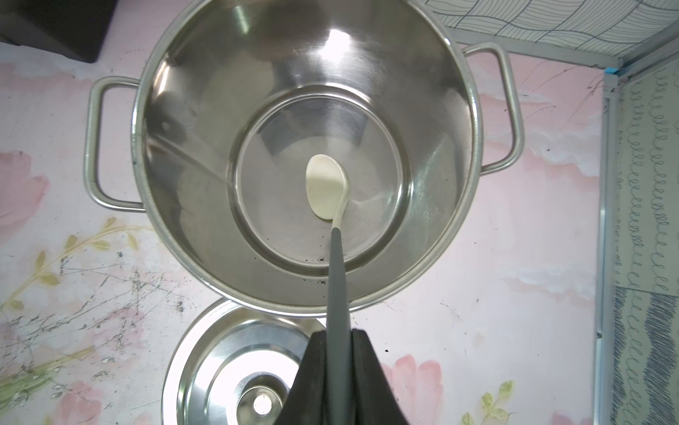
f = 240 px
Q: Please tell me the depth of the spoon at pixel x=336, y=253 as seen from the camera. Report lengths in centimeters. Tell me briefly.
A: 14.1 centimetres from the camera.
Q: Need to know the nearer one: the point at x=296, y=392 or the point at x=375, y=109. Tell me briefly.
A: the point at x=296, y=392
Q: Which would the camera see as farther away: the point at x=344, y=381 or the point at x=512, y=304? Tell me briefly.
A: I'd go with the point at x=512, y=304.
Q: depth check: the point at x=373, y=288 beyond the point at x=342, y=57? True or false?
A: false
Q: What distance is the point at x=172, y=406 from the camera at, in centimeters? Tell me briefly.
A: Depth: 30.6 centimetres.
